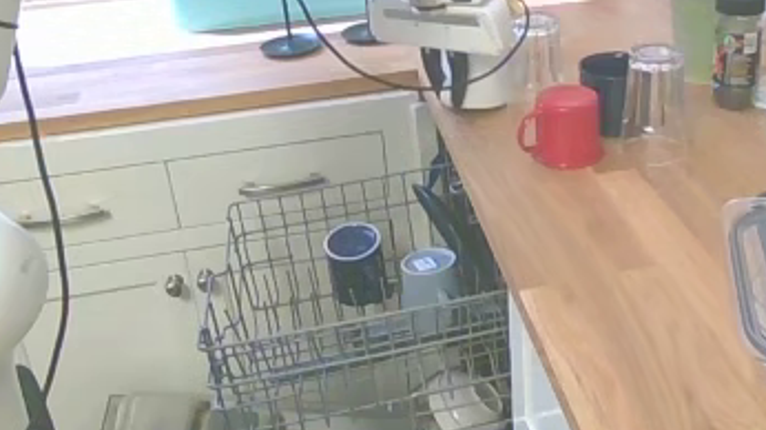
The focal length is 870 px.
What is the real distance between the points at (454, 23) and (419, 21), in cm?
5.2
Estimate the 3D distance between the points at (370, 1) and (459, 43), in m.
0.13
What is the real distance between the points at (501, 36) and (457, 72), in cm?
10.0
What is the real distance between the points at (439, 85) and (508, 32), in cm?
14.1
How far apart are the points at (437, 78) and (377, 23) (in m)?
0.11
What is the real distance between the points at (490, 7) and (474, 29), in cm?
4.1
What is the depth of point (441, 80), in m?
1.17
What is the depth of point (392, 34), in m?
1.16
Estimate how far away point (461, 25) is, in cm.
109.4
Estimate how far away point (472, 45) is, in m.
1.10
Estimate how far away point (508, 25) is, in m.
1.09
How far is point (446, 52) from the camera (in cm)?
113.9
